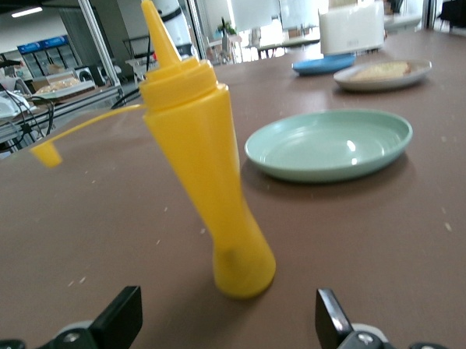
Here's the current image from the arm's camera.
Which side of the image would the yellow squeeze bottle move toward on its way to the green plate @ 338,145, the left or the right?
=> right
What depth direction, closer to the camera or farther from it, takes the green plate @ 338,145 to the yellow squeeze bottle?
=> closer
